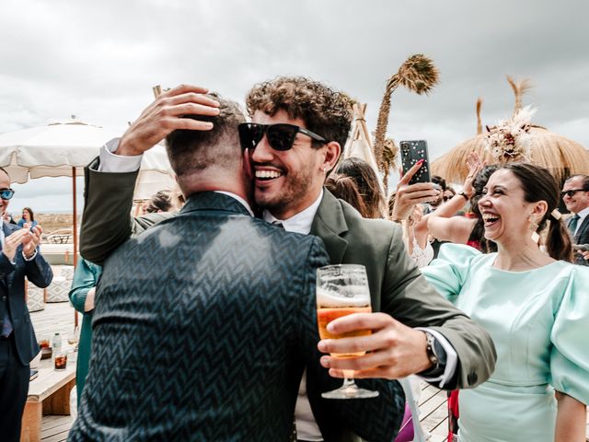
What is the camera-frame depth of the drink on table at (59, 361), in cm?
481.6
